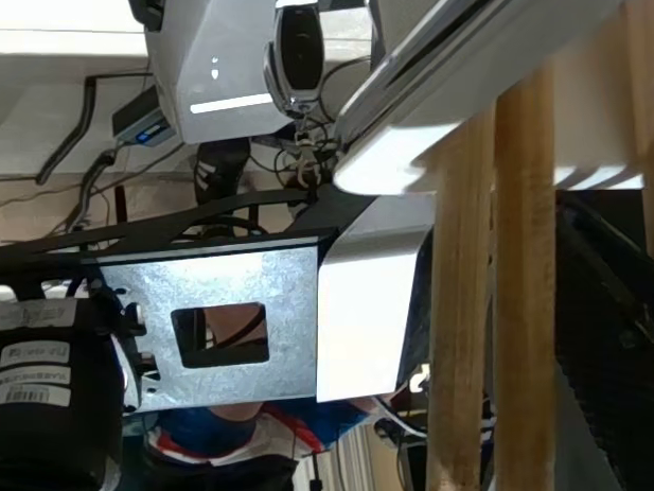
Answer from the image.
<question>distance camera pixel <207, 35>
Tell me briefly.</question>
<answer>629 millimeters or so.</answer>
<question>Give me the range from the camera to pixel <308, 221>. Tell me briefly.</question>
<answer>Estimated at 364 millimeters.</answer>
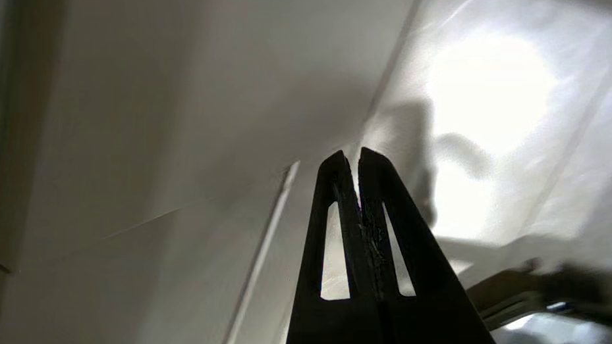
<question>distance camera pixel <138, 181>
Tell me briefly.</question>
<answer>254 millimeters or so.</answer>
<question>Give me the range from the camera to pixel <558, 271>. Tell me briefly.</question>
<answer>Estimated at 859 millimeters.</answer>
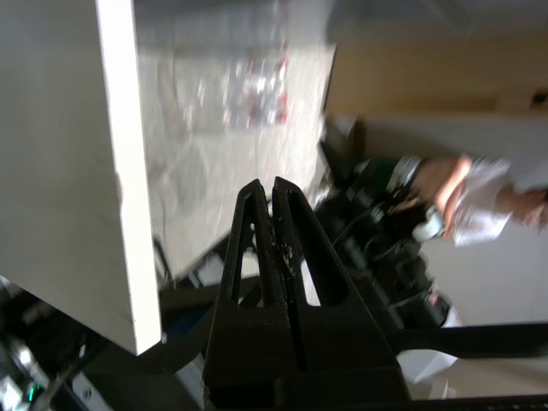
<question>distance camera pixel <22, 365>
Tell me briefly.</question>
<answer>625 millimeters or so.</answer>
<question>Give me the range from the camera to pixel <109, 278>. Tell me briefly.</question>
<answer>Estimated at 201 millimeters.</answer>
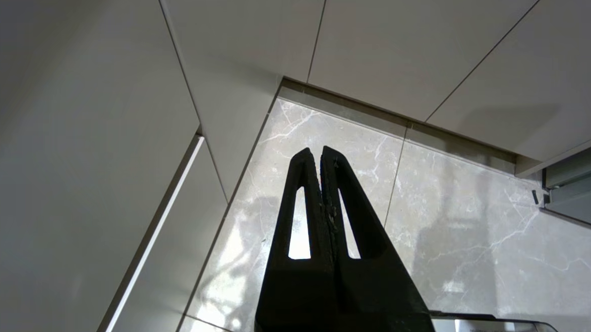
<question>distance camera pixel <9, 77>
Tell me briefly.</question>
<answer>142 millimeters or so.</answer>
<question>Give me the range from the camera to pixel <53, 30>. Tell me briefly.</question>
<answer>Estimated at 155 millimeters.</answer>
